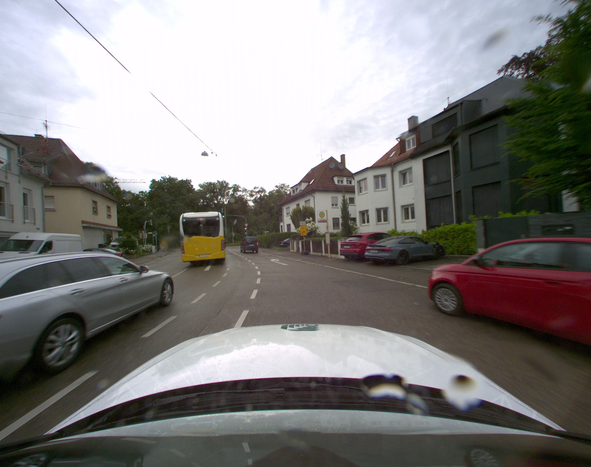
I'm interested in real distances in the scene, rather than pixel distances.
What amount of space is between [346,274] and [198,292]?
5585mm

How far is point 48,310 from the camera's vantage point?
2.75m

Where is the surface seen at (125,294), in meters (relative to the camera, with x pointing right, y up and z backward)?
(-3.04, -1.09, -4.15)

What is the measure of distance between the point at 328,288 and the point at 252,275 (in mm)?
3986

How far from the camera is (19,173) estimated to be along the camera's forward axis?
16.2 meters

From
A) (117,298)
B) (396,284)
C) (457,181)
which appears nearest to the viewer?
(117,298)

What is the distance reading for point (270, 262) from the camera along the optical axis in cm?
1494

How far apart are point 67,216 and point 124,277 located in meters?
27.8

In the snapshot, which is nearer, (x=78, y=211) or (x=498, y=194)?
(x=498, y=194)

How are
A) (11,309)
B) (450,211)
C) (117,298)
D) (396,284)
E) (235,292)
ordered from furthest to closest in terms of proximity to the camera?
(450,211), (396,284), (235,292), (117,298), (11,309)

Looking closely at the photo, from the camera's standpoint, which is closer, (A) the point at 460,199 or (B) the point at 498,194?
(B) the point at 498,194

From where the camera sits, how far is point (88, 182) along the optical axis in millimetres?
27077

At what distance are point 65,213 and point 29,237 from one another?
37.9 feet

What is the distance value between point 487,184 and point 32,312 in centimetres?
1784

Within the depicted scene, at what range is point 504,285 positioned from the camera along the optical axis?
3.58m

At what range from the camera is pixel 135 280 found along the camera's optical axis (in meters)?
4.53

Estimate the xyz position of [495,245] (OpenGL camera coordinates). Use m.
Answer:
(3.38, -0.21, -3.87)

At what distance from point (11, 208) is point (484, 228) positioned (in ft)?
85.9

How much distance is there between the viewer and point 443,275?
4.53m

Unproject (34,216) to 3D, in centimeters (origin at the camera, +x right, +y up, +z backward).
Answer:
(-1934, 127, -1733)

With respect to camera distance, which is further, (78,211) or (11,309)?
(78,211)

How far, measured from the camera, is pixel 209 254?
14.2 m

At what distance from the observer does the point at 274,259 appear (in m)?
17.2
